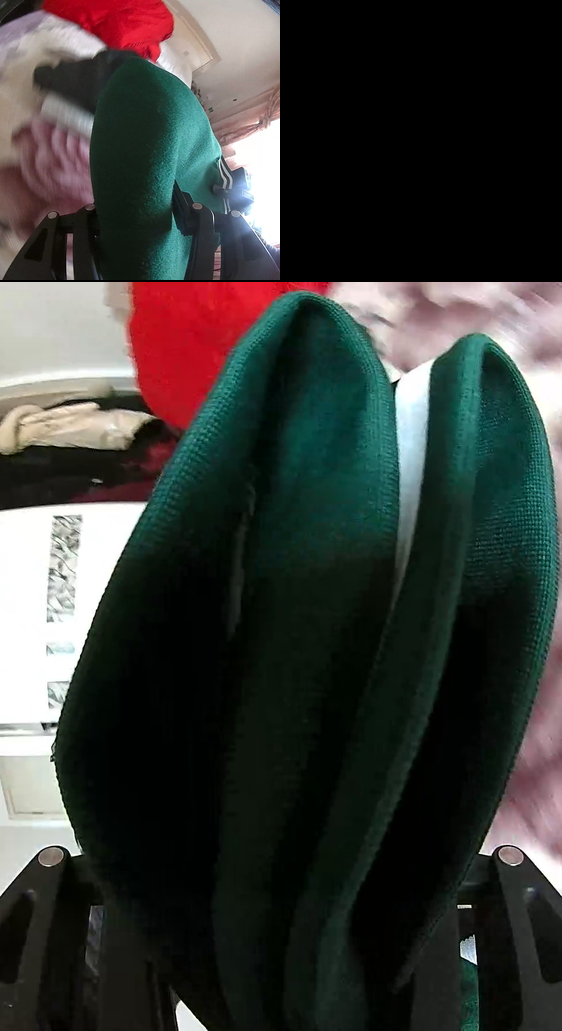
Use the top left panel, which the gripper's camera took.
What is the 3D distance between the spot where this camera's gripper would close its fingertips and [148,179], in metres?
0.059

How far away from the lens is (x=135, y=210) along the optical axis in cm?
6.7

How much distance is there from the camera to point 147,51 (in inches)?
26.23

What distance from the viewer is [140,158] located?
2.96 inches

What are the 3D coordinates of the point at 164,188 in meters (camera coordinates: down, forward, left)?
(0.029, 0.076, -0.015)

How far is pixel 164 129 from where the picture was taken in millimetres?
84

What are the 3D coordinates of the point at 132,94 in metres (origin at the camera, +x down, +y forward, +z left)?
(-0.031, 0.089, 0.006)

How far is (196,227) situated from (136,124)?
7.1 centimetres

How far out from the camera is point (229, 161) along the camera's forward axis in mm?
1118

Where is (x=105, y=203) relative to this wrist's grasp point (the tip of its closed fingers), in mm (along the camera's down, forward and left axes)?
(-4, -57, 23)

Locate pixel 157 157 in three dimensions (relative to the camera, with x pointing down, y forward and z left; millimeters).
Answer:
(10, 78, -11)

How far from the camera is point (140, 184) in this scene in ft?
0.234

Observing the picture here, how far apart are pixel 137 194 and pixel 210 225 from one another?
45 mm

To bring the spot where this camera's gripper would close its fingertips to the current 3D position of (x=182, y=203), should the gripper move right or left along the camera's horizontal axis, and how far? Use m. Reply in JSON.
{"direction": "right", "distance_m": 0.026}

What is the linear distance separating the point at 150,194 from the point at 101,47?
549mm

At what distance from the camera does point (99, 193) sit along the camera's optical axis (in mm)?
75

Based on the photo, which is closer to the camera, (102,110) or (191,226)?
(191,226)

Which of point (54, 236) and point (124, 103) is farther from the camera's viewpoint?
point (124, 103)

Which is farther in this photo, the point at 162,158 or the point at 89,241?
the point at 162,158

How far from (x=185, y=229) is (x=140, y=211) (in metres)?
0.030

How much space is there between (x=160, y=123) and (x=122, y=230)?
7.1cm

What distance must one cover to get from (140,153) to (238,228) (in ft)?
0.248

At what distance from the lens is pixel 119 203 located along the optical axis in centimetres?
6.9

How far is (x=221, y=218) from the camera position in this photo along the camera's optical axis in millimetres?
61
